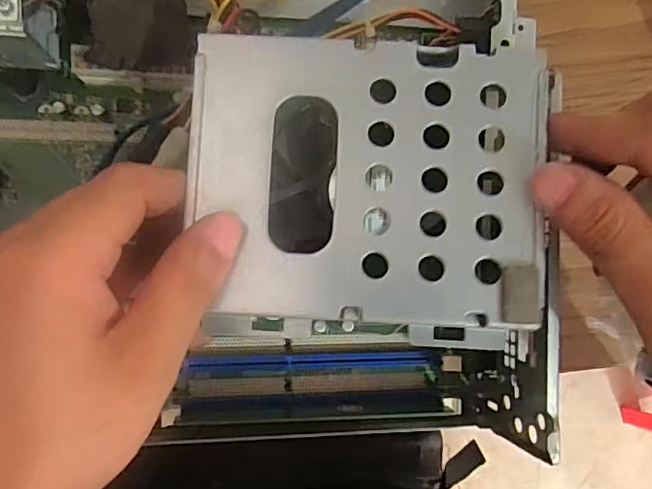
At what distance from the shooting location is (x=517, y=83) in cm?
20.6

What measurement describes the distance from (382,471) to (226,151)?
31.6 cm

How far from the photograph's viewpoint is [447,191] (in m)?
0.202

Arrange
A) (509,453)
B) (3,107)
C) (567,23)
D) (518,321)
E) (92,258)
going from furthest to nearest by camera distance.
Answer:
(509,453) > (567,23) > (3,107) > (518,321) > (92,258)

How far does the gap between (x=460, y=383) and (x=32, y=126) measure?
249 mm

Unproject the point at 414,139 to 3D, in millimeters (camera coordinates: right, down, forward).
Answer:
(32, -37, 204)

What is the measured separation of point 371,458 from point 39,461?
0.316 meters

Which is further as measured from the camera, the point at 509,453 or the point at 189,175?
the point at 509,453

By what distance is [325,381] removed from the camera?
0.289 m

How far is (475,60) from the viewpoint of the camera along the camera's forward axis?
0.209 m

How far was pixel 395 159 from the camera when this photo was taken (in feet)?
0.668

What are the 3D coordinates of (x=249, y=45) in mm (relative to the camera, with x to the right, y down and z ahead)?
(-28, -73, 211)

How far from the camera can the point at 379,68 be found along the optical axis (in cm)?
20.9

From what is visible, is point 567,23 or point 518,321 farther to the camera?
point 567,23

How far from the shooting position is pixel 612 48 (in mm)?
327

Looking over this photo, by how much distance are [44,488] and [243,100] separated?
14.2cm

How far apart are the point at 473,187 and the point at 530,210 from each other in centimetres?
2.2

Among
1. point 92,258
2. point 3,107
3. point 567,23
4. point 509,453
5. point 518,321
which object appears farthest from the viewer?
point 509,453

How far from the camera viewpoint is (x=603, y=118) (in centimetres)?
19.0

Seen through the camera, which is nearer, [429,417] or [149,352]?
[149,352]

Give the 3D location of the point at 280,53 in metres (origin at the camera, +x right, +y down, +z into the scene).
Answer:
(-0.017, -0.070, 0.212)

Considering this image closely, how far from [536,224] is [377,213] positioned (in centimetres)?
5.6

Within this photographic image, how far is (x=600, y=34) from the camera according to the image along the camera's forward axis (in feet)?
1.069
